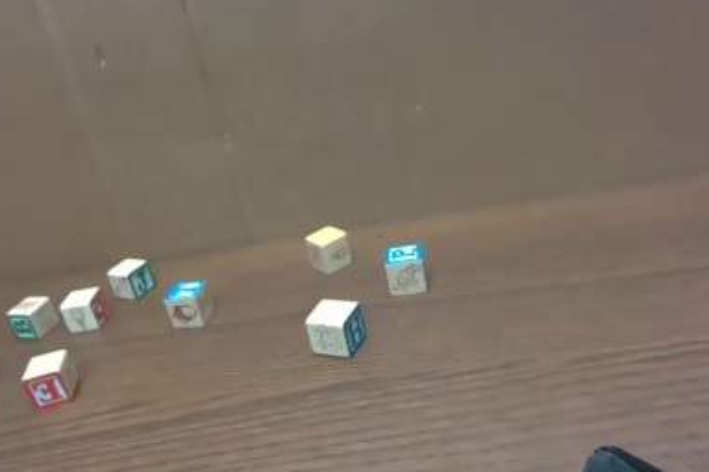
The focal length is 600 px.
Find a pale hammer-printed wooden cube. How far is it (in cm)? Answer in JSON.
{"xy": [328, 248], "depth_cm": 54.1}
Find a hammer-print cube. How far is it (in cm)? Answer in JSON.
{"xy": [49, 378], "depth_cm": 45.4}
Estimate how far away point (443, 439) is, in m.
0.34
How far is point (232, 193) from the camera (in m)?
0.64
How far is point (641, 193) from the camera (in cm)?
54.9
